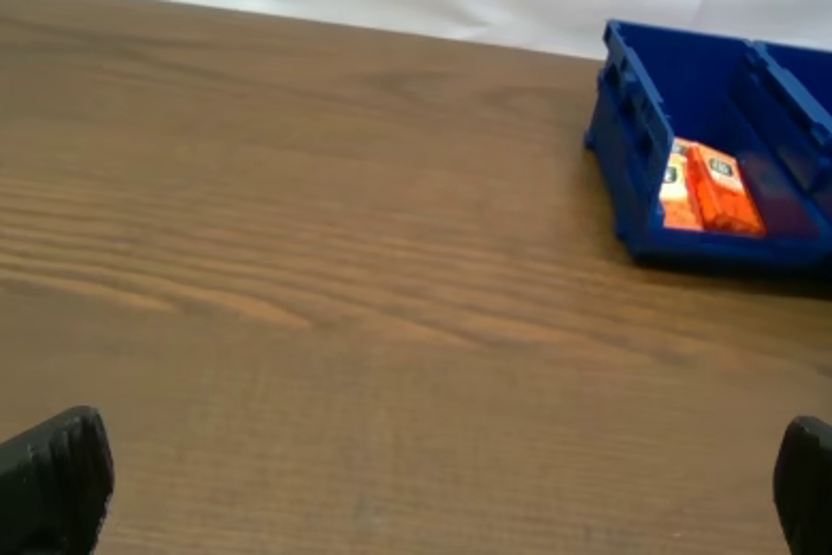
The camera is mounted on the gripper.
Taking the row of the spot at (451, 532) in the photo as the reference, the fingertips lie above it.
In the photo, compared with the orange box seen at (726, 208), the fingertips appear lower.
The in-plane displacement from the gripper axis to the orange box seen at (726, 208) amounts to 15.0 centimeters right and 10.3 centimeters down.
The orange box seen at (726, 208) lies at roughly 38.9 centimeters from the camera.
